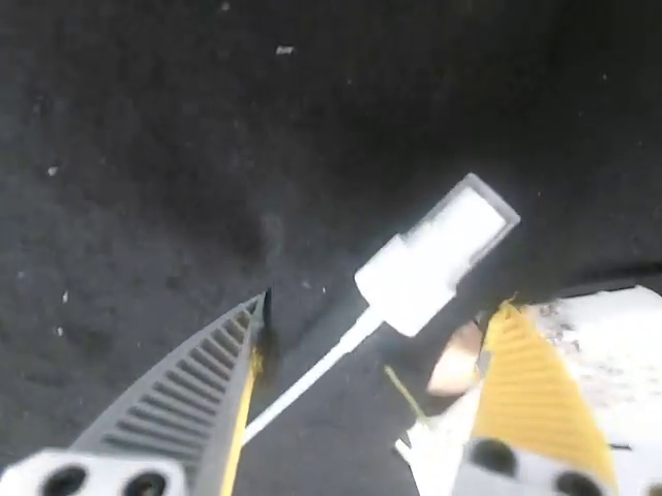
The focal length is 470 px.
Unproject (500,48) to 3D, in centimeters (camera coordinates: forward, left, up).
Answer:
(11.5, -4.4, 4.7)

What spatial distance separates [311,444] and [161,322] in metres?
0.076

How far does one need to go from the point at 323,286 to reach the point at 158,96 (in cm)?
6.9

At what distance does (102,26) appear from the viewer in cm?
10.4

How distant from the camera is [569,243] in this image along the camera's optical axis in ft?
0.476

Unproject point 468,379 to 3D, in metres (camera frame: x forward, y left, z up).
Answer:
(0.169, -0.053, -0.050)

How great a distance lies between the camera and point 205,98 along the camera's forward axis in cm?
11.3

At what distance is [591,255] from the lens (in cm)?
14.8

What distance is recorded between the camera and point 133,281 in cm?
13.4

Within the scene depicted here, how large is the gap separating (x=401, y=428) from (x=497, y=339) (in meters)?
0.081

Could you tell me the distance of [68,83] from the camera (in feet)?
0.356

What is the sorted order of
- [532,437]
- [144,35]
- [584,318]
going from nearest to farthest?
1. [532,437]
2. [144,35]
3. [584,318]

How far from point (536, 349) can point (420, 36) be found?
7.8 cm

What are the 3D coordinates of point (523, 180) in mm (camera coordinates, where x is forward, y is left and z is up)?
(133, -57, 17)

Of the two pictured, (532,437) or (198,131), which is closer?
(532,437)

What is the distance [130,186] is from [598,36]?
0.123 metres

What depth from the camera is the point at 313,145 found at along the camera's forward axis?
121mm

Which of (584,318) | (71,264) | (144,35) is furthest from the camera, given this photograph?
(584,318)

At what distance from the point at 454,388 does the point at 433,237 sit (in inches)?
2.81

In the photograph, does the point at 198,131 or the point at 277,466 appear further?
the point at 277,466

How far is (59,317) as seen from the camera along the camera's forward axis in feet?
0.451

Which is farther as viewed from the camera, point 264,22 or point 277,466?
point 277,466

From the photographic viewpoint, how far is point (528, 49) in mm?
116
